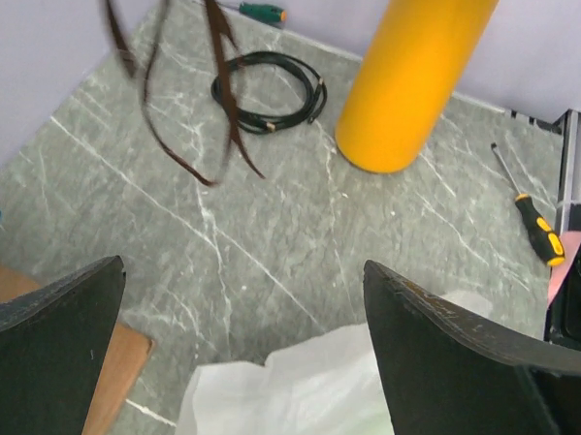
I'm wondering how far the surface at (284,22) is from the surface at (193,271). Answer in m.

0.508 m.

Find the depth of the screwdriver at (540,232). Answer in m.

0.558 m.

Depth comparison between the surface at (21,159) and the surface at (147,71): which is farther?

The surface at (147,71).

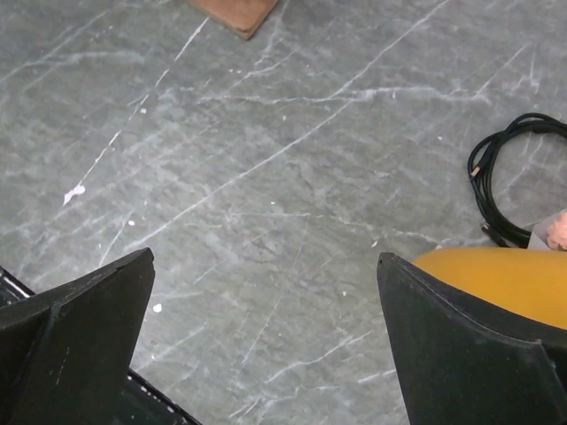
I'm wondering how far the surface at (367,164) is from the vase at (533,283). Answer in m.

0.263 m.

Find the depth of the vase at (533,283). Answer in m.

0.229 m.

